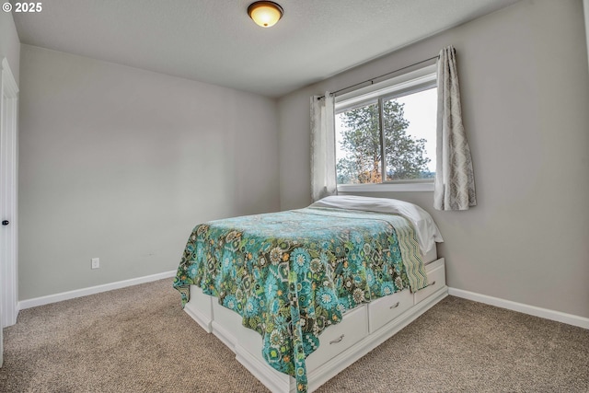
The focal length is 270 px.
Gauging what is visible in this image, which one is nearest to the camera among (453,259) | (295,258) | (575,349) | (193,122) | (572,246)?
(295,258)

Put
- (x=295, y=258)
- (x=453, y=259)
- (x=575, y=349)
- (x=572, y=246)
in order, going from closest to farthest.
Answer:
(x=295, y=258), (x=575, y=349), (x=572, y=246), (x=453, y=259)

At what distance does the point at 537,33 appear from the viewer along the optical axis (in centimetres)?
211

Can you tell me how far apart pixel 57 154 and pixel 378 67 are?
3.52 meters

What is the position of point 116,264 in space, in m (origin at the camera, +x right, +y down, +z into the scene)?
(-1.99, 0.76, 3.04)

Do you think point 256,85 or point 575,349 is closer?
point 575,349

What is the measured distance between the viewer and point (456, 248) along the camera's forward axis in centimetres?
260

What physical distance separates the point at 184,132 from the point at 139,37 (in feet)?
3.87

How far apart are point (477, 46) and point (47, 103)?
4076 millimetres

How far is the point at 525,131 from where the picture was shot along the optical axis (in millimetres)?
2184

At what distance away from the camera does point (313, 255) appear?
57.7 inches

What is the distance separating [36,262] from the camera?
8.60ft

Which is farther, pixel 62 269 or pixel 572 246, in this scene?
pixel 62 269

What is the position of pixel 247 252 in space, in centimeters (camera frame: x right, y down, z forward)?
(-28, 34, 163)

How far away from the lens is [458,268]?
2590 millimetres

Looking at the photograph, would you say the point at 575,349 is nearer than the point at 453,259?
Yes

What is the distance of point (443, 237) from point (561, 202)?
914mm

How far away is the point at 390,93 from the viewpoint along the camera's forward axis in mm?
3094

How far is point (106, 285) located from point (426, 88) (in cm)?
401

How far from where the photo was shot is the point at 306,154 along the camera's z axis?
13.3 feet

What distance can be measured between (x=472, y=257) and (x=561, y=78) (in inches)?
61.1

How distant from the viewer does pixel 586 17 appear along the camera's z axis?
180 centimetres

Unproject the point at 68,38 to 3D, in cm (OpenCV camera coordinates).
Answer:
(-209, -146, 252)
